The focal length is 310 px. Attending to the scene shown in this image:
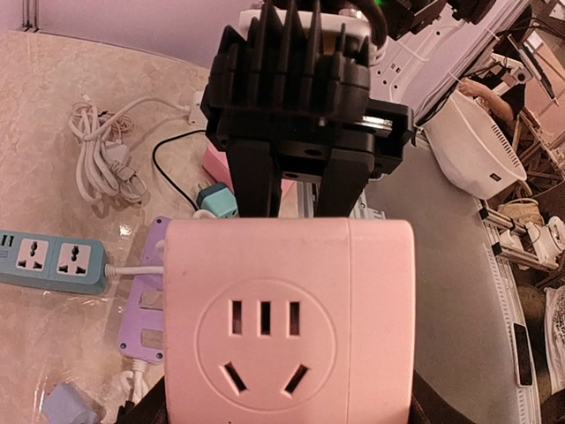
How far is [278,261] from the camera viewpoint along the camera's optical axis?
2.65 inches

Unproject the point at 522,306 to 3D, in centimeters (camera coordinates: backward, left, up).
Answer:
(-67.0, -67.0, -26.2)

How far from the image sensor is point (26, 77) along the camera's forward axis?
0.385 metres

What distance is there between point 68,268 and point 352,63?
11.90 inches

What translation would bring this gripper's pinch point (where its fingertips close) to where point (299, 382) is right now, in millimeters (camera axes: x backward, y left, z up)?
(32, -2, 13)

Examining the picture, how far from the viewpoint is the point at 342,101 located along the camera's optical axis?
0.088m

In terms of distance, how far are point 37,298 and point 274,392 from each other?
0.329 m

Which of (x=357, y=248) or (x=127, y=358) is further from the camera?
(x=127, y=358)

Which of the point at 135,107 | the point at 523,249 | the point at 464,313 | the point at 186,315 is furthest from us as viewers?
the point at 523,249

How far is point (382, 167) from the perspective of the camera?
159mm

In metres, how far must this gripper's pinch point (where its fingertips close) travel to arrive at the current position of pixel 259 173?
0.079

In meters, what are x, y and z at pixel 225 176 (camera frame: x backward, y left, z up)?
(-0.416, 0.078, 0.049)

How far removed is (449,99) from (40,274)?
2.901ft

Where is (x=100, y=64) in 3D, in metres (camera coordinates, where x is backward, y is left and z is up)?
(-0.473, 0.346, 0.281)

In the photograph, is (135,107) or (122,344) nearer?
(122,344)

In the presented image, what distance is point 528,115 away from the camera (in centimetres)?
293.6

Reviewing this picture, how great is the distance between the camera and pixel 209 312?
0.065 metres

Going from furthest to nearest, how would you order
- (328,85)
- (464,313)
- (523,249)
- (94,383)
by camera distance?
(523,249) → (464,313) → (94,383) → (328,85)

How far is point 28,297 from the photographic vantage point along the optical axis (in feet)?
0.815

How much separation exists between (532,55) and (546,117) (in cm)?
374.3

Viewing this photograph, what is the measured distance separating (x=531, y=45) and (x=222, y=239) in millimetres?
822

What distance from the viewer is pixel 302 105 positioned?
89mm

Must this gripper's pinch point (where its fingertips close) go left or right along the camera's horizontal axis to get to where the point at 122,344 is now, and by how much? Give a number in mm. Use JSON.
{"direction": "left", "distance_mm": 155}

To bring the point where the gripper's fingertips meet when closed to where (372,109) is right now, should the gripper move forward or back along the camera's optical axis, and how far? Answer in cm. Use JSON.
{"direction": "forward", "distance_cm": 3.6}

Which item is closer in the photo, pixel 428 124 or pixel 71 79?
pixel 71 79

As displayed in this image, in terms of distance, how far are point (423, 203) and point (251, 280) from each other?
0.647 metres

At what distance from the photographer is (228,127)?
13.3cm
